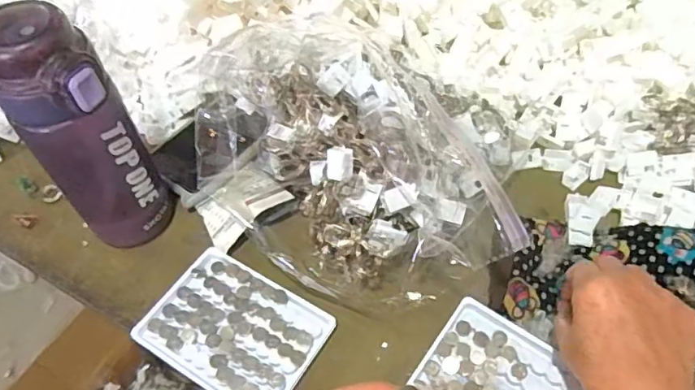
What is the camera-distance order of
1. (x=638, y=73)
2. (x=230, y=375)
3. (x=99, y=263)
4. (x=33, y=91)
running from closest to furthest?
(x=33, y=91), (x=230, y=375), (x=99, y=263), (x=638, y=73)

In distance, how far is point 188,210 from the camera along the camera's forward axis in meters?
0.491

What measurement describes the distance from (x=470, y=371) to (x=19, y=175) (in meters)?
0.445

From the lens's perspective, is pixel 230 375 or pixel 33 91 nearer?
pixel 33 91

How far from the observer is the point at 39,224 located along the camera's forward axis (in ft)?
1.621

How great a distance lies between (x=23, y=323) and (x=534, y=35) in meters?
1.187

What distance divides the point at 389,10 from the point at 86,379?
30.18 inches

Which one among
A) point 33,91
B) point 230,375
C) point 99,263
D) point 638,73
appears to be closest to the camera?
point 33,91

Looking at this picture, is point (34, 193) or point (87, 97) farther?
point (34, 193)

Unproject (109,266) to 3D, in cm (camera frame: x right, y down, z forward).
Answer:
(-20.0, 6.0, 46.4)

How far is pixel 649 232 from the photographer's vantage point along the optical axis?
17.14 inches

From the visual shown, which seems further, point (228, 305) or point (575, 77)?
point (575, 77)

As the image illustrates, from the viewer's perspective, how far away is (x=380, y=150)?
1.436ft

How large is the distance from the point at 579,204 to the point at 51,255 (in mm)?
464

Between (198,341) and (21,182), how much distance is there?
240 mm

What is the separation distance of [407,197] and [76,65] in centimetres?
24.5

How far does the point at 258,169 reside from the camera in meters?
0.505

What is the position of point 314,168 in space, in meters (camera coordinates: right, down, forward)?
(-0.028, -0.022, 0.467)

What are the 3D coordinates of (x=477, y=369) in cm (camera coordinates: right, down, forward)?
(9.4, 12.5, 38.5)

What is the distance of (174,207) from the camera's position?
0.498 metres

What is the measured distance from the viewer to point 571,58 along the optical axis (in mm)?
559

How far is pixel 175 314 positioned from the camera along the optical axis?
0.428m

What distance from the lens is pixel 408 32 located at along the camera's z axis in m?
0.576
